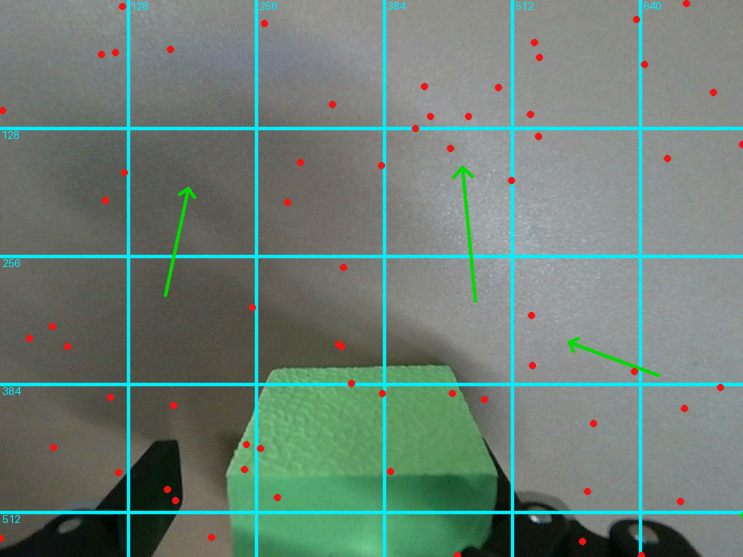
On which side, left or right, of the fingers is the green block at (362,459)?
right

